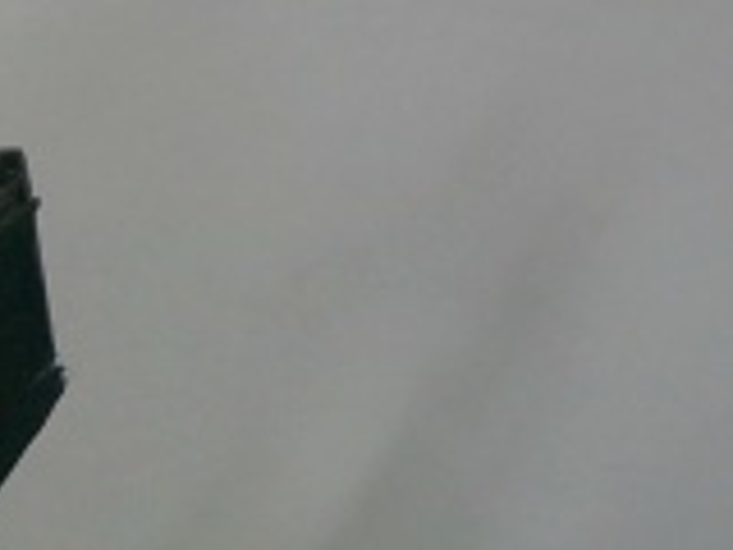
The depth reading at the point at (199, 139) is 22.2 cm.
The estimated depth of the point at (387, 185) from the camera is 21.6 cm.
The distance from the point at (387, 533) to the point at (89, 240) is 8.8 cm.
